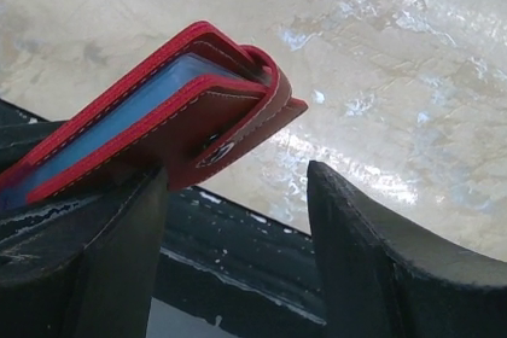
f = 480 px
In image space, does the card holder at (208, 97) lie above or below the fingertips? Above.
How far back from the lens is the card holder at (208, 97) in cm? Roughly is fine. About 11 centimeters.
